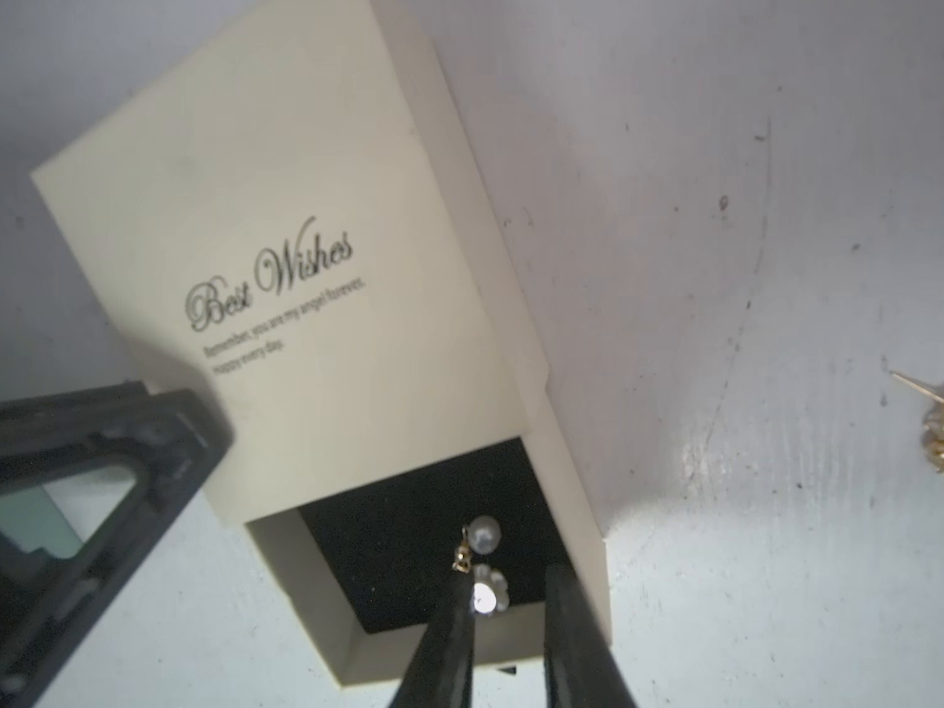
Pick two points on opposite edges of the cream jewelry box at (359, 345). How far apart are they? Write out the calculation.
Real size: about 14.7 cm
Edge pixels: (197, 51), (532, 657)
Size in the image = sqrt((532 - 197)^2 + (657 - 51)^2) = 692 px
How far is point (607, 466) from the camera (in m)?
0.112
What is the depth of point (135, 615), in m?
0.165
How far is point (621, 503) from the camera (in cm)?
11.4
